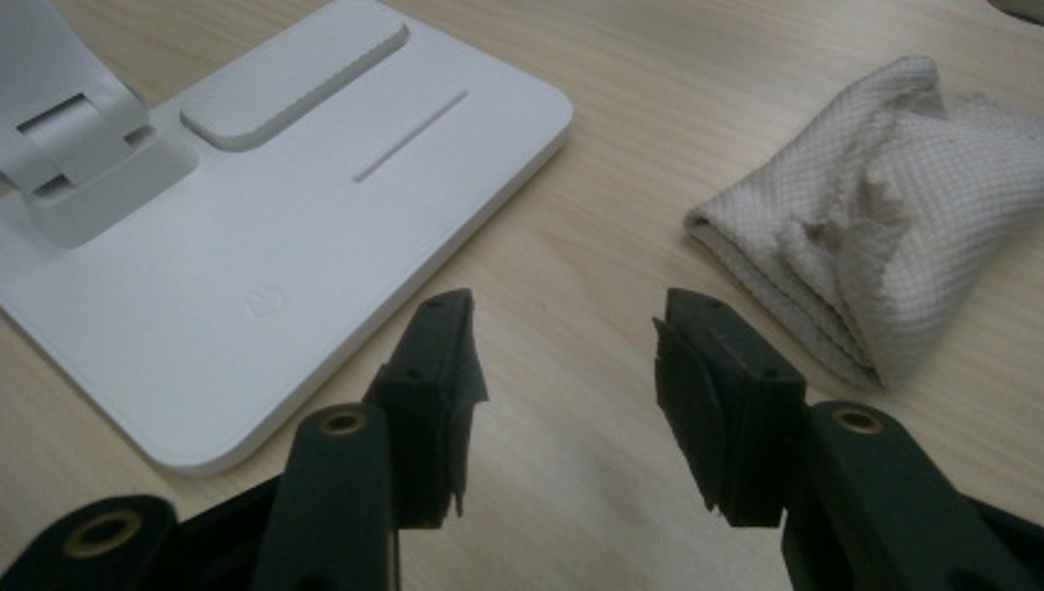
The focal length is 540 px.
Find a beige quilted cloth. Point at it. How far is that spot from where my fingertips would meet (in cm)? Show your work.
Where the fingertips would meet: pixel (563, 327), depth ≈ 11.2 cm
Beige quilted cloth: pixel (858, 232), depth ≈ 14.6 cm
Forward = object depth − fingertip depth = 14.6 − 11.2 = 3.4 cm
Right of the fingertips ≈ 8.4 cm
Down from the fingertips ≈ -2.4 cm
Straight-line distance = √(forward² + right² + down²) = √(3.4² + 8.4² + (-2.4)²) = 9.4 cm
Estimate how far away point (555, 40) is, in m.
0.24
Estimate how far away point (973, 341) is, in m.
0.15
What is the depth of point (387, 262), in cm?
15.5
